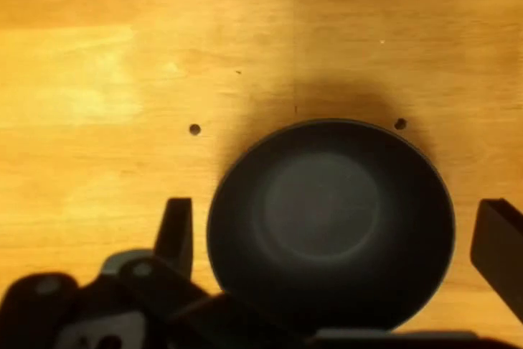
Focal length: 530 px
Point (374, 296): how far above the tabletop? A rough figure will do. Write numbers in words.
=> Four centimetres.
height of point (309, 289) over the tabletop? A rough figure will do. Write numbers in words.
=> Two centimetres.
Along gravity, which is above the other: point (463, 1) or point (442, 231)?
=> Point (442, 231).
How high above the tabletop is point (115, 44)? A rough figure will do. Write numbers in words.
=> Zero centimetres.
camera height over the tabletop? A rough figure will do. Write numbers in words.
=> Forty-one centimetres.
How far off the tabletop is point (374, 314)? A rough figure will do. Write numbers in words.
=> Five centimetres.
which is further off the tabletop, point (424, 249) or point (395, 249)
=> Point (424, 249).
